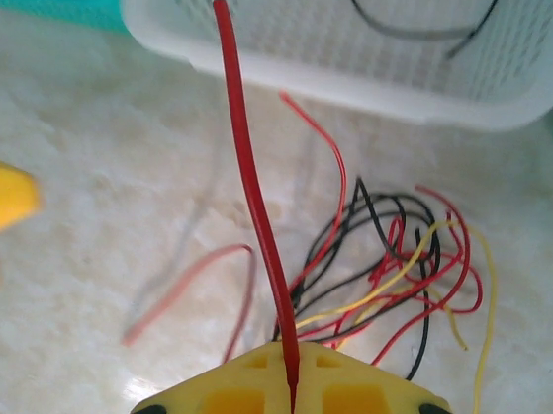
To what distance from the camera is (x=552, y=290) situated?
0.27 m

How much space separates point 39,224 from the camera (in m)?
0.35

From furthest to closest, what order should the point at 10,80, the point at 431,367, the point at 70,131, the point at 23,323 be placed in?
the point at 10,80 > the point at 70,131 > the point at 23,323 > the point at 431,367

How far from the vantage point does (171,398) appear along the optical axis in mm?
65

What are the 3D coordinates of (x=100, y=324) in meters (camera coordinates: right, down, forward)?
(-0.148, 0.099, 0.325)

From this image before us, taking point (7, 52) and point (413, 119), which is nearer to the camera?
point (413, 119)

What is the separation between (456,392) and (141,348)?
0.24m

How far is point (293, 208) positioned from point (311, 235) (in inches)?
1.02

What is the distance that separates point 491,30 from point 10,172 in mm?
318

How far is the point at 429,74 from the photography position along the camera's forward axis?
307 mm

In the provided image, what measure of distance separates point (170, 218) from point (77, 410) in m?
0.17

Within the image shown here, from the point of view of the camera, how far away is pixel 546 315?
0.877ft

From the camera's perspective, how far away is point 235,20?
335mm

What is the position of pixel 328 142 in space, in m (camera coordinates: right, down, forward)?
(0.043, -0.052, 0.319)

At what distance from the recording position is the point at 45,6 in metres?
0.33

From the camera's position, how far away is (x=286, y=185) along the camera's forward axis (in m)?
0.32

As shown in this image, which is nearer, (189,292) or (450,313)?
(450,313)
